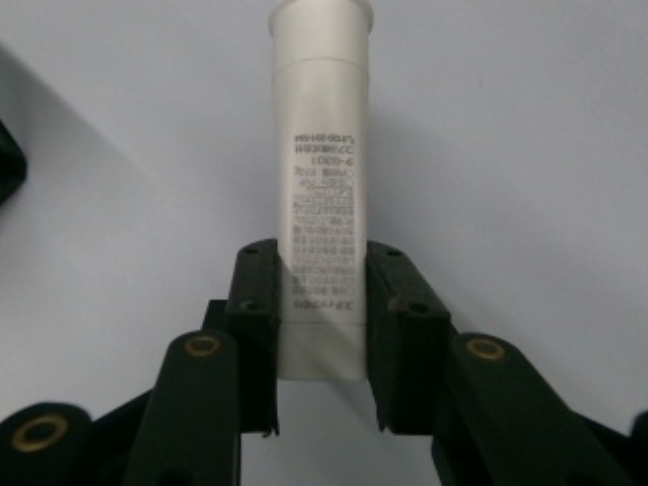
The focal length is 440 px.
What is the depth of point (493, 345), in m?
0.068
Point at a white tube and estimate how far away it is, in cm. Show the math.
Location: (318, 27)
Edges: (282, 190), (363, 190)
Size in the image = 363 − 282 = 81 px
Physical size ≈ 1.6 cm
Depth = focal length × physical size / size in the image = 440 × 1.6 / 81 = 8.7 cm
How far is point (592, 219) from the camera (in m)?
0.141
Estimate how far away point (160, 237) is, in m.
0.144
